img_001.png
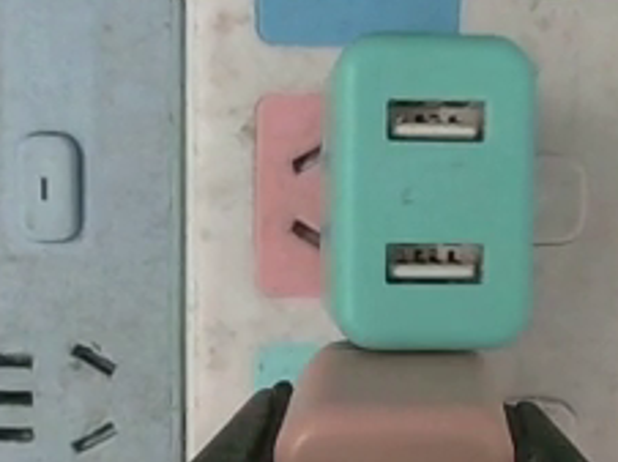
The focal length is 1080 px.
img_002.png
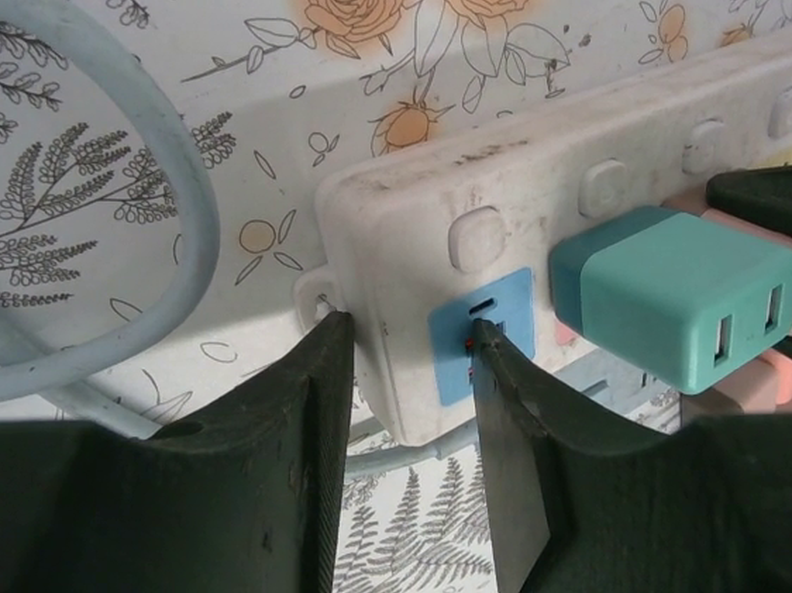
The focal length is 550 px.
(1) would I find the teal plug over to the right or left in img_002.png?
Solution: right
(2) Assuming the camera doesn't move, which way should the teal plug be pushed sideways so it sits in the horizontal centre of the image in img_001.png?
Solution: left
